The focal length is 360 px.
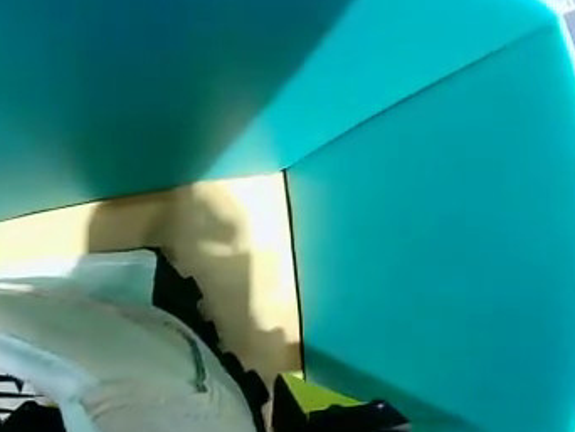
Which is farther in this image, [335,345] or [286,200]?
[286,200]

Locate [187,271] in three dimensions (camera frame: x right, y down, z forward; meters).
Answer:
(-0.042, 0.023, 0.146)

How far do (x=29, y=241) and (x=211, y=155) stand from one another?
8.5cm

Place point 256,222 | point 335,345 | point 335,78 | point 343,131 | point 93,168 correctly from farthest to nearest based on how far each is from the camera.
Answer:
point 256,222
point 335,345
point 343,131
point 93,168
point 335,78

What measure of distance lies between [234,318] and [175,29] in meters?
0.131

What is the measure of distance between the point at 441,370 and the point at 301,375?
0.096 metres

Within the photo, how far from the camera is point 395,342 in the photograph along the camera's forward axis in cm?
10.2

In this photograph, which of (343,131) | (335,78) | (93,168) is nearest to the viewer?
(335,78)

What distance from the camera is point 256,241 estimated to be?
0.159 metres

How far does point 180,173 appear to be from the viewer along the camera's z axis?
0.411 feet

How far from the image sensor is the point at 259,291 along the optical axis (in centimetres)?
15.7

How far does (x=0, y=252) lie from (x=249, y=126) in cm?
11.5

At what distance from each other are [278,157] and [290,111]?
0.155 feet

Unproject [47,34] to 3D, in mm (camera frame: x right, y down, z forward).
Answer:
(-29, -25, 34)

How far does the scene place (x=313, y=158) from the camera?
0.452ft

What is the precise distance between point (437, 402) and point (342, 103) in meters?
0.084

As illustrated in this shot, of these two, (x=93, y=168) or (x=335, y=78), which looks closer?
(x=335, y=78)

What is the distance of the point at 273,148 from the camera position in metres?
0.120

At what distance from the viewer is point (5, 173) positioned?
7.2 cm

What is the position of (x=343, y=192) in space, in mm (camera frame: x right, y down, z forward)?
(20, -8, 122)

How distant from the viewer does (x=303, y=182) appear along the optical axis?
149 millimetres

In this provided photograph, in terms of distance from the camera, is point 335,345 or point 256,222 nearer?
point 335,345

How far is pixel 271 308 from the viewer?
0.159m
